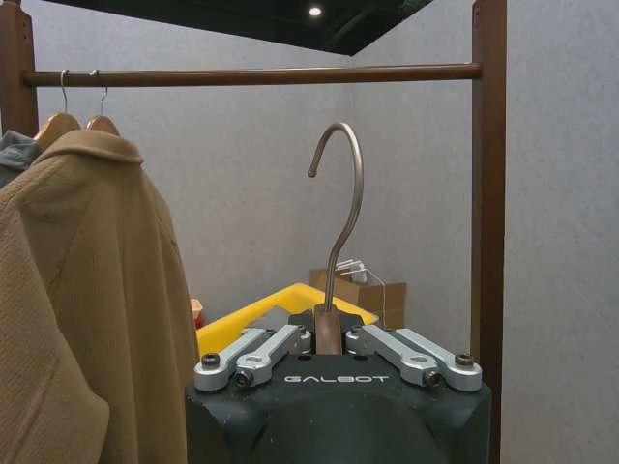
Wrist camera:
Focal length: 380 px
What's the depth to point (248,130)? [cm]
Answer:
Close to 226.7 centimeters.
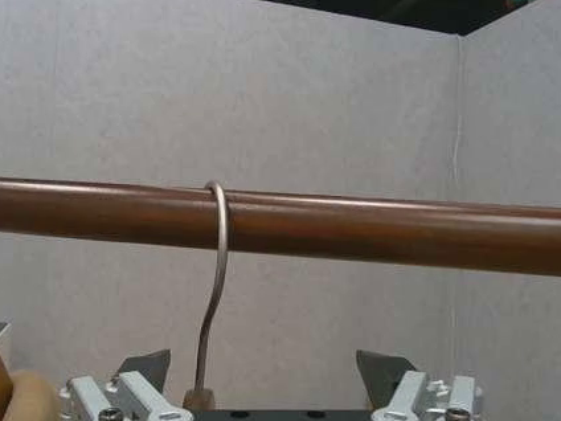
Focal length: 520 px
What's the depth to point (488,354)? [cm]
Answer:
Close to 183.6 centimeters.
